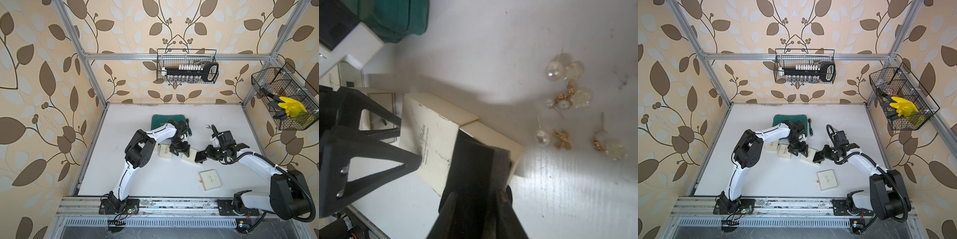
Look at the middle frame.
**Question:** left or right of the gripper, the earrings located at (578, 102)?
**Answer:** Hmm, right.

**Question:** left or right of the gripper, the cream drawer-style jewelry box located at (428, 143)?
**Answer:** Hmm, left.

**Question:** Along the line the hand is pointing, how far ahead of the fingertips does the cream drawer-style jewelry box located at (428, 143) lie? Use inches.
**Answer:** 2.3 inches in the pointing direction.

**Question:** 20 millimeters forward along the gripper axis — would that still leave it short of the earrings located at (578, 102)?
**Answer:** yes

